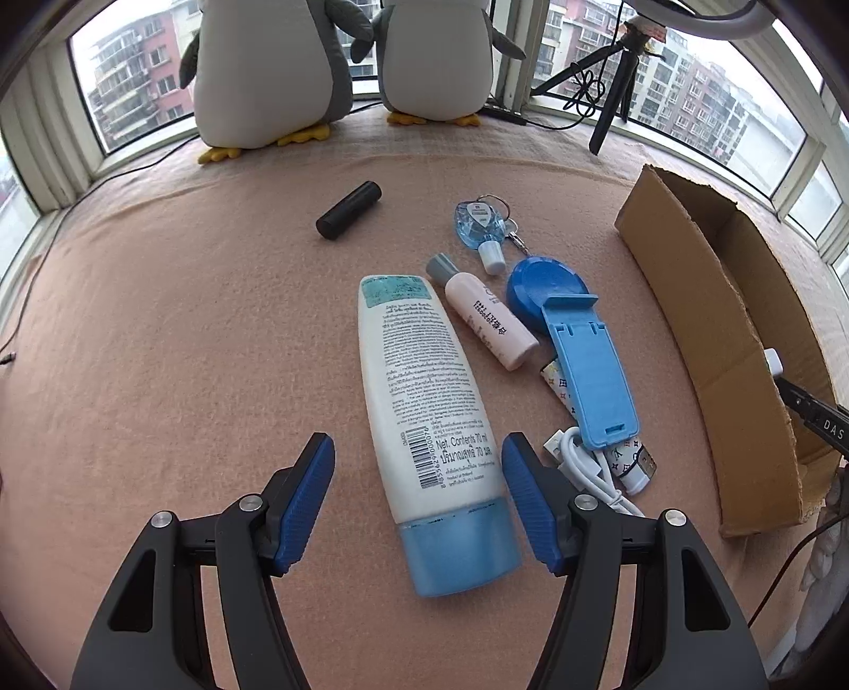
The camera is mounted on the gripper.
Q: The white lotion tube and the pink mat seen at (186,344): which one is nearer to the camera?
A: The white lotion tube
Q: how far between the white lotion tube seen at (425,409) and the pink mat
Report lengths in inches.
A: 5.6 inches
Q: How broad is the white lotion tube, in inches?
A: 1.7 inches
